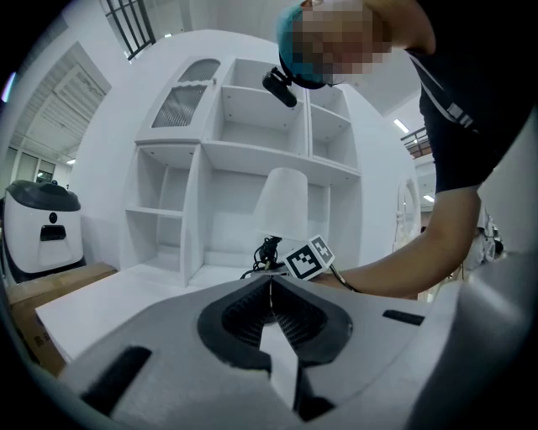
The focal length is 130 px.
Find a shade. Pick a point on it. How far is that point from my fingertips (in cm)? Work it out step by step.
Where the fingertips would meet: pixel (278, 271), depth ~ 11.0 cm
Shade: pixel (281, 212), depth ~ 26.0 cm
Forward = object depth - fingertip depth = 26.0 - 11.0 = 15.0 cm
Right of the fingertips ~ 1.6 cm
Down from the fingertips ~ -5.5 cm
Distance = sqrt(forward**2 + right**2 + down**2) = sqrt(15.0**2 + 1.6**2 + (-5.5)**2) = 16.1 cm
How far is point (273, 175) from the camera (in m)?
0.28
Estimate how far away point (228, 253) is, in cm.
59.7
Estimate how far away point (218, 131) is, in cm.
54.6
